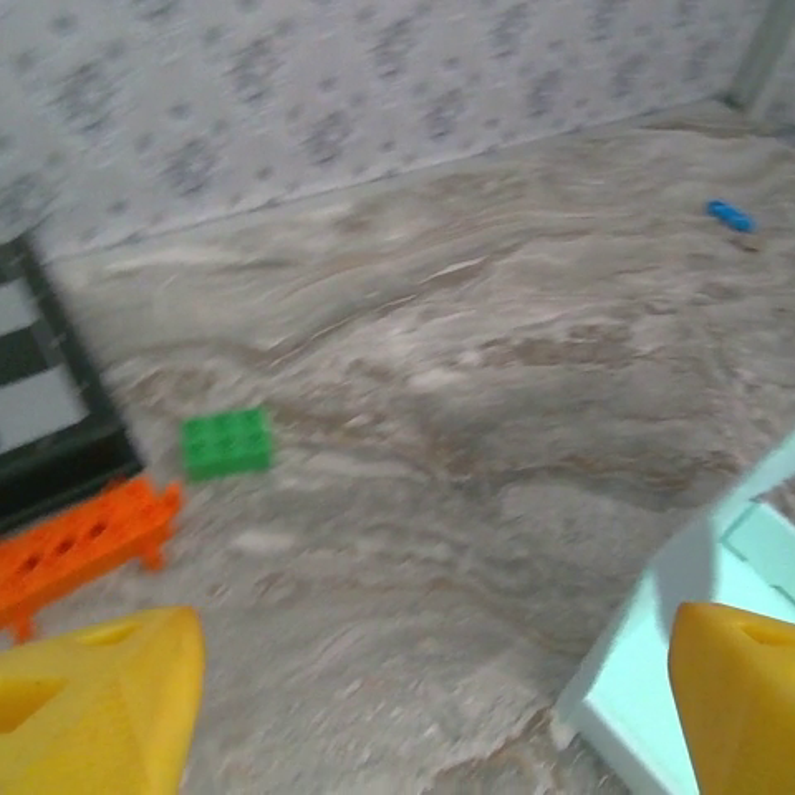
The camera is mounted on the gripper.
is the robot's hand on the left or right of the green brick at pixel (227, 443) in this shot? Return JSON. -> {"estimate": "right"}
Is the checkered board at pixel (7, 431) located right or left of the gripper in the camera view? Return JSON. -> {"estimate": "left"}
